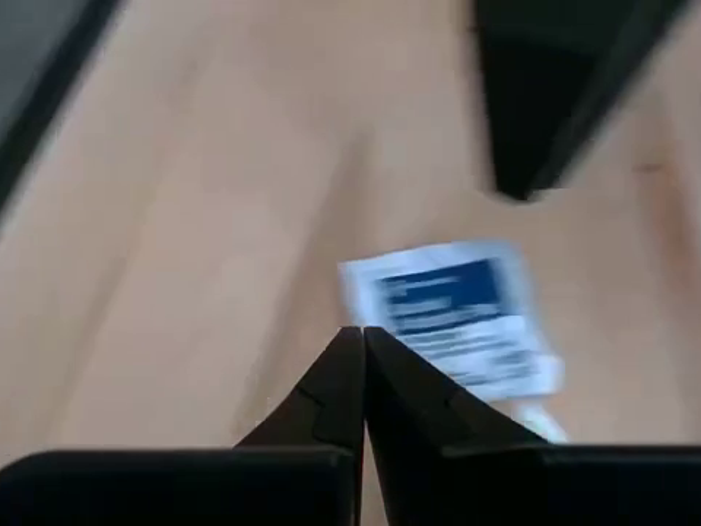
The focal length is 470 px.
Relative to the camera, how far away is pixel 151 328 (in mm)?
144

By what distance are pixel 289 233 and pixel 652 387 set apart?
11.3 cm

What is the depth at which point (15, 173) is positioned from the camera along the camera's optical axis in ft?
0.575

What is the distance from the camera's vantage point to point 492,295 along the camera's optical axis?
14.4 cm

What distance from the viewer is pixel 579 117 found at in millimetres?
98

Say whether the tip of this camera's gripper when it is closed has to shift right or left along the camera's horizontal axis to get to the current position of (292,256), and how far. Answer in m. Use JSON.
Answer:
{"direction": "left", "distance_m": 0.022}

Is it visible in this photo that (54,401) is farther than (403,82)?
No

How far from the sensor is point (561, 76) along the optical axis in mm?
95

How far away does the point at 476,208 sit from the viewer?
160mm

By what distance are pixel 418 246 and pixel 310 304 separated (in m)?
0.039

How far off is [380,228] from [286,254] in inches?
1.25

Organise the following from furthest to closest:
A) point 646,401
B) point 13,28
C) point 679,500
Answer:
point 13,28 > point 646,401 > point 679,500

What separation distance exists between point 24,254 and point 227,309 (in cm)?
7.9

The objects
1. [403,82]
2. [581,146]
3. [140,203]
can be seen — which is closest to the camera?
[581,146]

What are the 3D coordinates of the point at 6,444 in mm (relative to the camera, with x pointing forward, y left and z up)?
(128, 99, -52)

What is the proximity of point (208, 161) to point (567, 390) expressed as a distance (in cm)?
13.9

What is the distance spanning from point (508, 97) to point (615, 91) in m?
0.019

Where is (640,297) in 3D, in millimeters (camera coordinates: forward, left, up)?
(143, -84, -10)

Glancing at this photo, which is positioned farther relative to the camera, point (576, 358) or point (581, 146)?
point (576, 358)

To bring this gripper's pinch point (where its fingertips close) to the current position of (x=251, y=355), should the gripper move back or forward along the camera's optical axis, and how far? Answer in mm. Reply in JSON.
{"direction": "forward", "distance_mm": 29}

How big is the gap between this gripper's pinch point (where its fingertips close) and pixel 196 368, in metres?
0.057

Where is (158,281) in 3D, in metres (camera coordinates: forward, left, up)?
(0.151, 0.063, -0.006)

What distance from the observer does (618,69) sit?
91 mm

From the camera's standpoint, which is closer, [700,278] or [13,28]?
[700,278]

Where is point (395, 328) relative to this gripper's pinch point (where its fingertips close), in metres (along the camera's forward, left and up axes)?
(0.031, -0.010, 0.000)

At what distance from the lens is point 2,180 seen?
0.174 meters

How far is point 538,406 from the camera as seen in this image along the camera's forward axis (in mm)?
129
